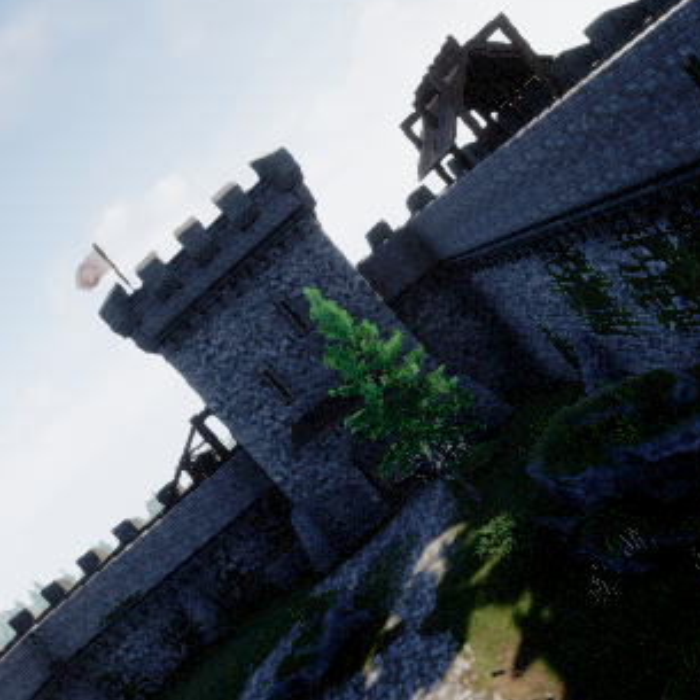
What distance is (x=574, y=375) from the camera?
117 ft

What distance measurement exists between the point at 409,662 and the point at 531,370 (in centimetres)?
2113

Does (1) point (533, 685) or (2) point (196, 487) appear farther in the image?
(2) point (196, 487)

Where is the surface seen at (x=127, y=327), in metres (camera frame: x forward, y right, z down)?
(34.71, -10.90, -1.05)

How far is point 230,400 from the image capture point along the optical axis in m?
36.0

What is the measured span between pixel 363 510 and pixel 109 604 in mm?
15463

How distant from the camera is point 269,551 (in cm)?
3982

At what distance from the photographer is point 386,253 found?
3901cm

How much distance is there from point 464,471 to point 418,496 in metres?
3.73

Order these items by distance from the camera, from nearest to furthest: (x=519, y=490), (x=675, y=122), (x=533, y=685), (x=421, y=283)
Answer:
(x=675, y=122) < (x=533, y=685) < (x=519, y=490) < (x=421, y=283)

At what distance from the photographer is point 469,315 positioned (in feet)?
131

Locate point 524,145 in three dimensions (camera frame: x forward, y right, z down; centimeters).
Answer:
(2163, 465, -554)

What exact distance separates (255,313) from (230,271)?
2.35m

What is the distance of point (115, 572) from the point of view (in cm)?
3862

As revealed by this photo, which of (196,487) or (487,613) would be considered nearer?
(487,613)

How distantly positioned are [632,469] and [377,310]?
18508 mm

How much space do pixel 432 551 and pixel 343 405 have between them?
981 centimetres

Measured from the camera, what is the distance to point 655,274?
22032 mm

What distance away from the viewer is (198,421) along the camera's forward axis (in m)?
39.3

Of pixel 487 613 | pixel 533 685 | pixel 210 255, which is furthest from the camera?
pixel 210 255

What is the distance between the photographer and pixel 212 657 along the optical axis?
118ft

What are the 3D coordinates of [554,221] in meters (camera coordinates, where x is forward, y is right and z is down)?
(24.03, 6.10, -3.84)

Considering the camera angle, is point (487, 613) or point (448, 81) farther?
point (448, 81)
